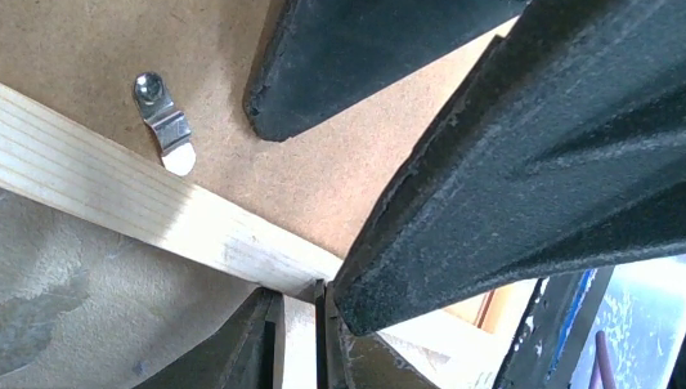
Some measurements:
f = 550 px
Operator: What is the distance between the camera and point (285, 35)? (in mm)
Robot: Roughly 117 mm.
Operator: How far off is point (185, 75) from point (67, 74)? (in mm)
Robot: Roughly 25 mm.
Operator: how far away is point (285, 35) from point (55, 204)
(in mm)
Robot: Roughly 56 mm.
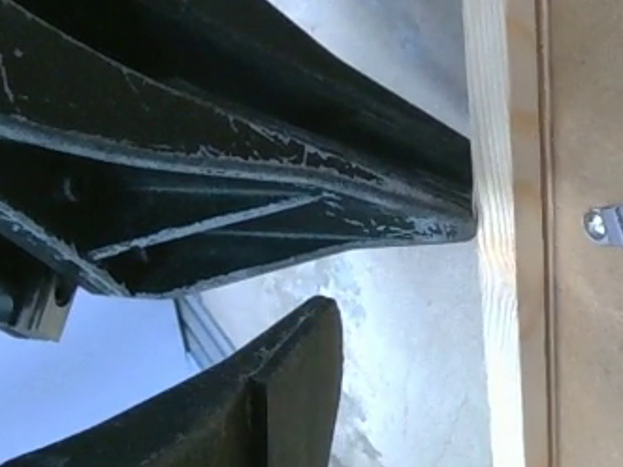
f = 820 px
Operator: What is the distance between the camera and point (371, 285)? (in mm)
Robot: Roughly 298 mm.
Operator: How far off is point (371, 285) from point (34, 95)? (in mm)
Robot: Roughly 178 mm.
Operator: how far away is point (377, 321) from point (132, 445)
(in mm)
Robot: Roughly 220 mm.
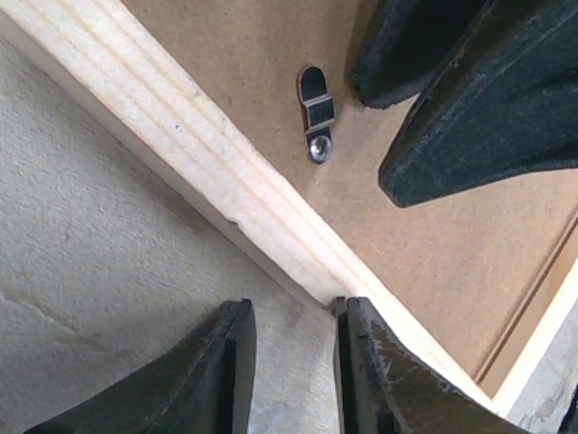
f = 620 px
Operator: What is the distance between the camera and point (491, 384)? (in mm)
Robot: Roughly 203 mm.
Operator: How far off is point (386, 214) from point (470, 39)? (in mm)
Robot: Roughly 72 mm.
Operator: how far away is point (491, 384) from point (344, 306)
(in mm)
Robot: Roughly 90 mm.
